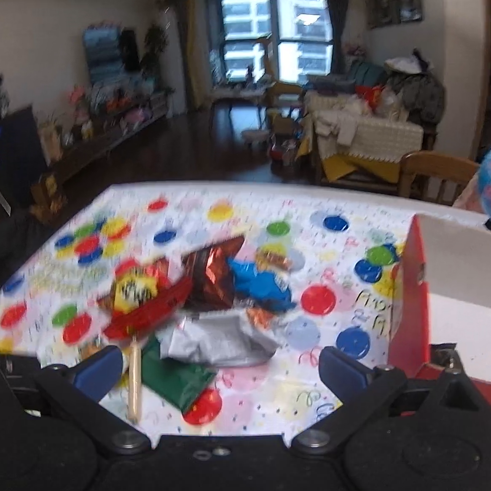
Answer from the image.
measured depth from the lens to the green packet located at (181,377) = 28.7 cm
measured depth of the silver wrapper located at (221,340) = 29.4 cm
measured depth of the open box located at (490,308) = 30.8 cm
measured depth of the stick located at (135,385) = 27.8 cm
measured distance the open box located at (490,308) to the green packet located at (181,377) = 40.5 cm
